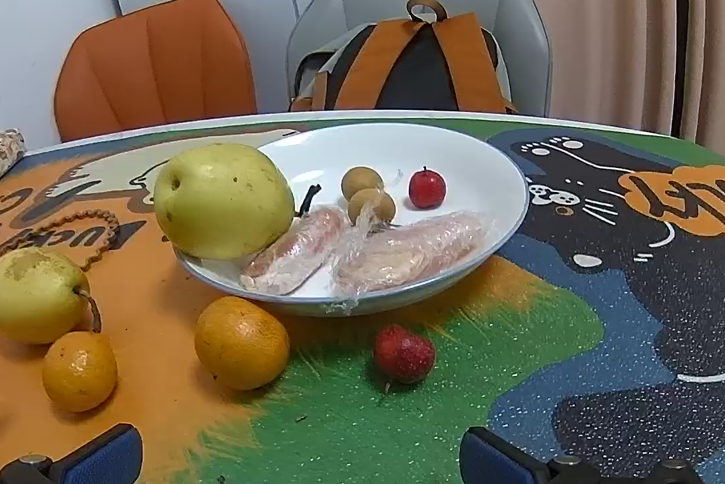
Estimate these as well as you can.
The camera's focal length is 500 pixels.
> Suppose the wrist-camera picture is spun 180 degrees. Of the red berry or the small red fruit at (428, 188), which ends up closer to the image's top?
the red berry
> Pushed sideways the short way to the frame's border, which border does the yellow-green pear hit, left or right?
left
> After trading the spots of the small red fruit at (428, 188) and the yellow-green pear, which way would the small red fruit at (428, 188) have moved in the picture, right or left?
left
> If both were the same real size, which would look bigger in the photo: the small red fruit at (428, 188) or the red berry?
the red berry
